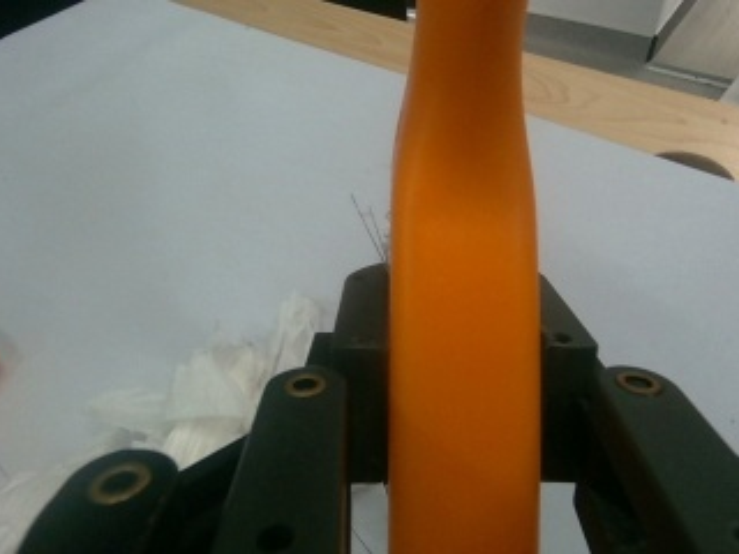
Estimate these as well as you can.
A string stretched from pixel (202,206) to pixel (162,474) would measure 23.7 cm.
A string stretched from pixel (107,285) to pixel (130,451) would measure 21.2 cm.
A string stretched from pixel (372,285) to pixel (232,384) would measure 8.8 cm.
Of pixel (162,474) and pixel (652,121), the one with the larger depth is pixel (652,121).
Between pixel (130,451) and pixel (202,206), the nearer to the camera turns out to be pixel (130,451).
The depth of pixel (372,285) is 9.8 cm.
